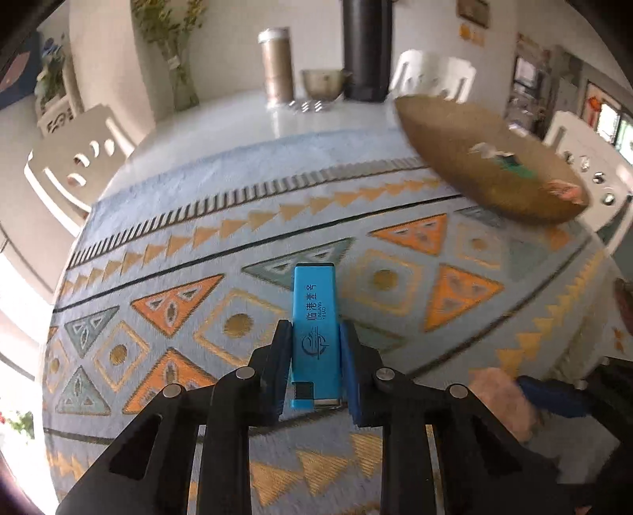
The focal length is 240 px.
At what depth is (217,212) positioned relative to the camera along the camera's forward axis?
0.212 meters

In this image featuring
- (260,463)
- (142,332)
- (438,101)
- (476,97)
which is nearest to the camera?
(260,463)

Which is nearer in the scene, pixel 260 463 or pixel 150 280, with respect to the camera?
pixel 260 463

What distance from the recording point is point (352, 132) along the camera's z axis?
1.058 ft

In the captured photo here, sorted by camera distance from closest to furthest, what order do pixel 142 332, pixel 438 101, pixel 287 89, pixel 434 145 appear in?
pixel 142 332 < pixel 434 145 < pixel 438 101 < pixel 287 89

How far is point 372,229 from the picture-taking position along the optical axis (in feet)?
0.617

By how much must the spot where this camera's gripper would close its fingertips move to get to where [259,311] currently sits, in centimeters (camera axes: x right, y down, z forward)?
(-3.3, -0.5, 1.5)

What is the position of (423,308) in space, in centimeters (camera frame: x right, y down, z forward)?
(7.0, 2.8, 14.2)

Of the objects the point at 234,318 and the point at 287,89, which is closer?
the point at 234,318

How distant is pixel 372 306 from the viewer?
145 millimetres

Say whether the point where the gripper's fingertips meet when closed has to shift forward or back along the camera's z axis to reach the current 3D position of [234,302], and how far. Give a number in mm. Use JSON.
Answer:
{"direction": "forward", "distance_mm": 21}

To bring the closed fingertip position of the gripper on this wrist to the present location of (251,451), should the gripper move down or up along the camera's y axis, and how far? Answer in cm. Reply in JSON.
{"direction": "down", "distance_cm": 6.0}

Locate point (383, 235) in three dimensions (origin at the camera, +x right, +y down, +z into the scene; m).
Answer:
(0.054, -0.023, 0.183)

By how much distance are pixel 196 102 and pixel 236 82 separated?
157 millimetres

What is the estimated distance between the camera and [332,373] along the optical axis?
10.3 cm

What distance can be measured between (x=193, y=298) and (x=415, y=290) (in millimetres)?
151

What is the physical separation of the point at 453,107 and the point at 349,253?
314mm

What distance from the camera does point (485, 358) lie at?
11.5 cm

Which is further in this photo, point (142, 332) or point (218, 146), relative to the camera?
point (218, 146)

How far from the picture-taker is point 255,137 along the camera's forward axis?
32.9cm

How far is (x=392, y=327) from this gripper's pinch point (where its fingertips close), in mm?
47

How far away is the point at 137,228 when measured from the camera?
0.682ft

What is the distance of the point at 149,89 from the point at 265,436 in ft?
2.838

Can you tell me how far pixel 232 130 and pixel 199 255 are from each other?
0.997 ft

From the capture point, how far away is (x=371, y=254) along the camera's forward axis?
0.563 feet

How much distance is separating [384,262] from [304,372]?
98 mm

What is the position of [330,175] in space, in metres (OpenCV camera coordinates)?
(0.018, -0.092, 0.241)
